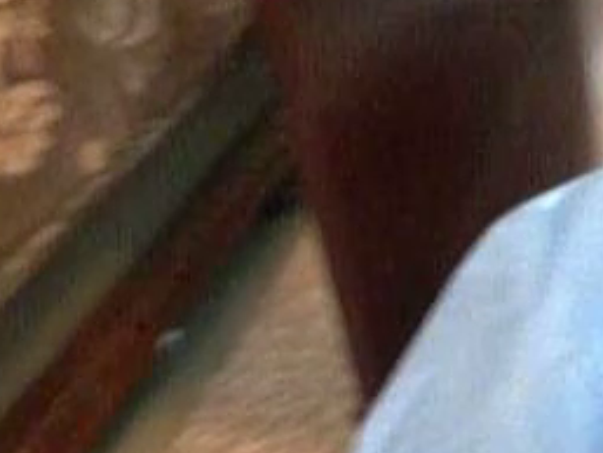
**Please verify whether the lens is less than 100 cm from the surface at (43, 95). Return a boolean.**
True

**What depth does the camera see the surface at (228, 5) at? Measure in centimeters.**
105.7 cm

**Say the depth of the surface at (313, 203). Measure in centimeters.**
68.7 cm

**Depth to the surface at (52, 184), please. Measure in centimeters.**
76.4 cm

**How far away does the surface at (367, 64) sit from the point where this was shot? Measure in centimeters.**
75.7 cm

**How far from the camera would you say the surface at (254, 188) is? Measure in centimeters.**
119.6 cm

